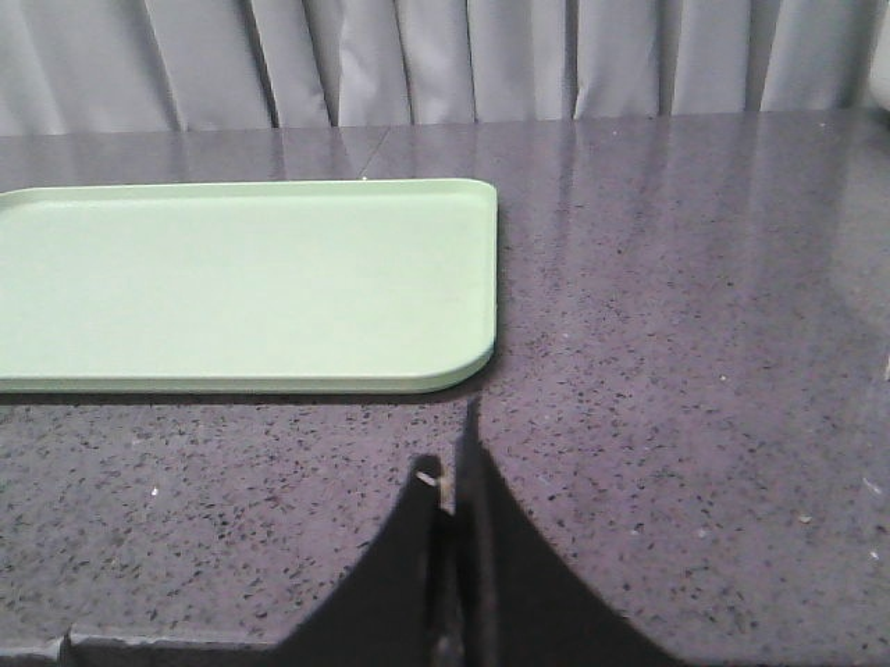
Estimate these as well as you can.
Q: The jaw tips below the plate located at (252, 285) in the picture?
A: Yes
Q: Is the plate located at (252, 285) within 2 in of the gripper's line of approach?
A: No
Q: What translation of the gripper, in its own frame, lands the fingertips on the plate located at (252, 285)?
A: Left 4.3 in, down 1.8 in, forward 10.3 in
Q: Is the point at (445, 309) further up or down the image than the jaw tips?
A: Up
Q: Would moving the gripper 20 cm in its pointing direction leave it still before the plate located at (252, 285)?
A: Yes
